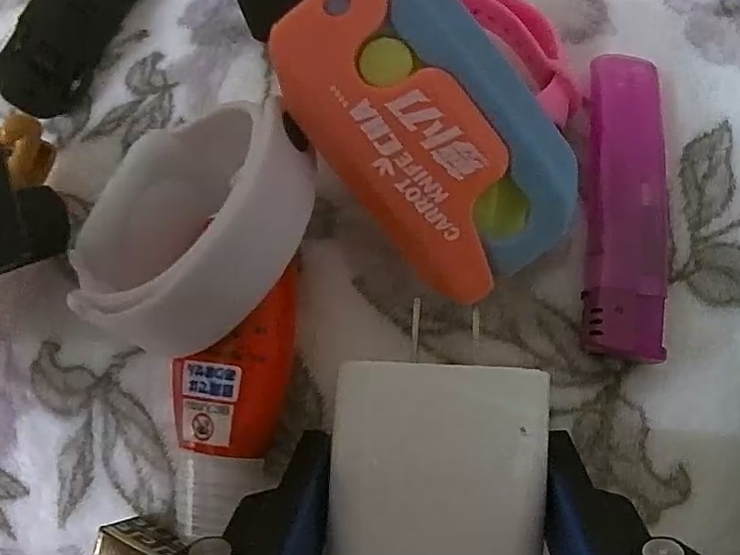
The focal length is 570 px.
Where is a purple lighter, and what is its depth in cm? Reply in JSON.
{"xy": [626, 280], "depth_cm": 12.3}
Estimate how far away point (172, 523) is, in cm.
12.1
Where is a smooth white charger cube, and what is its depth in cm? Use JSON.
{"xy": [436, 451], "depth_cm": 10.4}
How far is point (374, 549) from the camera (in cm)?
10.0
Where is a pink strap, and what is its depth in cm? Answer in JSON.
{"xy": [502, 14], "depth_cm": 13.2}
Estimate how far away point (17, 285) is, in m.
0.138
